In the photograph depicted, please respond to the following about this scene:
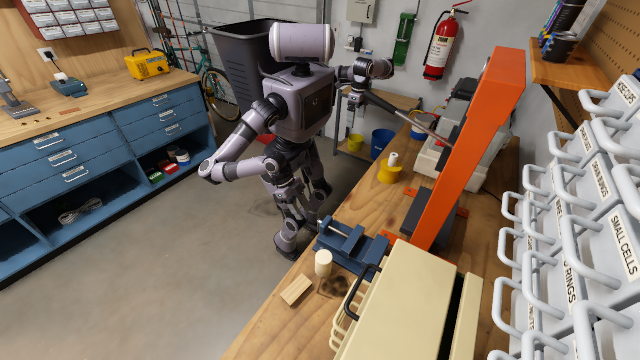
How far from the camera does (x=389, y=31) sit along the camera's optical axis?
2048 millimetres

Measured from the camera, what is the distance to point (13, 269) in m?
1.533

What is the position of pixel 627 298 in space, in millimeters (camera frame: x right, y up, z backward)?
(259, -100, -208)

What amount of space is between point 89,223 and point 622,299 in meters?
2.535

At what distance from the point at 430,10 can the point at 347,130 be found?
1.289 metres

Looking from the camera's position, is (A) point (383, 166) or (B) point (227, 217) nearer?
(A) point (383, 166)

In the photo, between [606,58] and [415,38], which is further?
[415,38]

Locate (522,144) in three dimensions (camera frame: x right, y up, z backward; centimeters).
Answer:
(110.0, 19.3, -133.8)

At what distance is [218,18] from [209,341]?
10.535 ft

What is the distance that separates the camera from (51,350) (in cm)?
132.8

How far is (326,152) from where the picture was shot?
2.791m

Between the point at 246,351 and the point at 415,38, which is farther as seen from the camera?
the point at 415,38

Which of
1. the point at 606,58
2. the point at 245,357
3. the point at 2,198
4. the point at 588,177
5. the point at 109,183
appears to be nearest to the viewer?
the point at 588,177

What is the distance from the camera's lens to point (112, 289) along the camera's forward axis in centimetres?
157.9

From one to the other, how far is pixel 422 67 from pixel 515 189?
4.518 ft

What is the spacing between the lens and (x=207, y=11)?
114.28 inches

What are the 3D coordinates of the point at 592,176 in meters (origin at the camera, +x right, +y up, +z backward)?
(0.353, 0.005, -0.319)

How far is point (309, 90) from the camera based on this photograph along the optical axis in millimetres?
1009

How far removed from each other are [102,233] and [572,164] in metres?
2.590

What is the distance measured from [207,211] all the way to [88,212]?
0.844 meters

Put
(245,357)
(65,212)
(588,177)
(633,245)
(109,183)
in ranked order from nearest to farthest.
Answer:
(633,245) < (588,177) < (245,357) < (65,212) < (109,183)

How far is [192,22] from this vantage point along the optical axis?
311.7 centimetres

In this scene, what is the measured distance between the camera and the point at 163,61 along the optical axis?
197.0 centimetres
